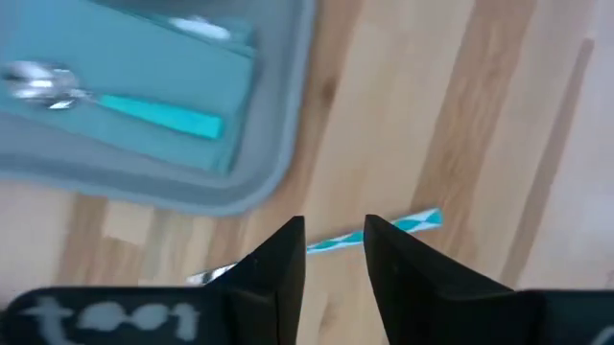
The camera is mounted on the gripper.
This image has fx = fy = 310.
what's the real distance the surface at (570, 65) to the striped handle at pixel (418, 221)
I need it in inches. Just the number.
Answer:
7
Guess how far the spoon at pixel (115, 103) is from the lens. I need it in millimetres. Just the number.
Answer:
262
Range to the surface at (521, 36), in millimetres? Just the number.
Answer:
253
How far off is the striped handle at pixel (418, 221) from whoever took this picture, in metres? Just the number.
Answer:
0.26
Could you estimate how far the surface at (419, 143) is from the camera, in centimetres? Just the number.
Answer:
26
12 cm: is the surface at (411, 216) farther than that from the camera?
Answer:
Yes.
